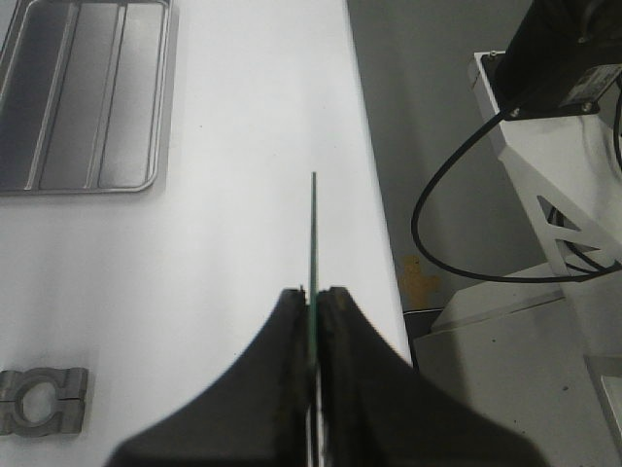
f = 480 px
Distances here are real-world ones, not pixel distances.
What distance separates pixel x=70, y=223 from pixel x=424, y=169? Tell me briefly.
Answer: distance from pixel x=70, y=223 to pixel x=424, y=169 is roughly 1.109 m
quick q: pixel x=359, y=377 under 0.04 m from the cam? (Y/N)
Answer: N
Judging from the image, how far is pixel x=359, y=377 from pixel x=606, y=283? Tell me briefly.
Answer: Pixel x=359, y=377 and pixel x=606, y=283 sit about 0.464 m from each other.
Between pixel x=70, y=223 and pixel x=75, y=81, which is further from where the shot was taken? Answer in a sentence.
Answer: Seen from the camera, of pixel x=75, y=81 and pixel x=70, y=223 the further one is pixel x=75, y=81.
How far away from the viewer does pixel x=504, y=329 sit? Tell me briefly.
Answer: Pixel x=504, y=329 appears at a camera distance of 0.673 m.
